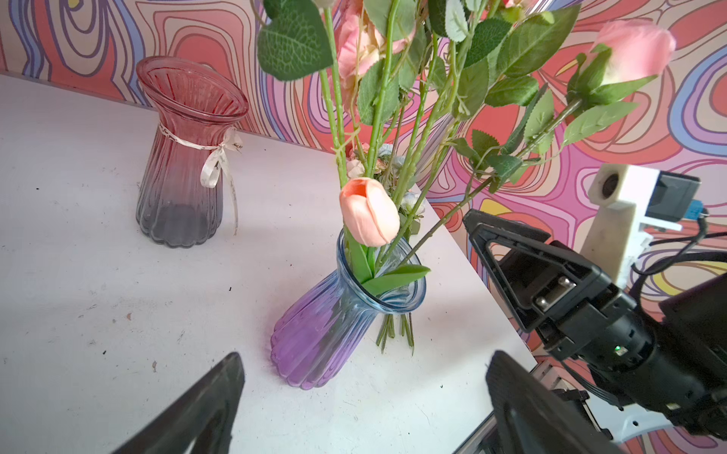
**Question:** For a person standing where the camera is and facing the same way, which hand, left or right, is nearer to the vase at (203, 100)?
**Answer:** left

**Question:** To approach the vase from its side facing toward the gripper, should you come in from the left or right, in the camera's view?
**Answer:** right

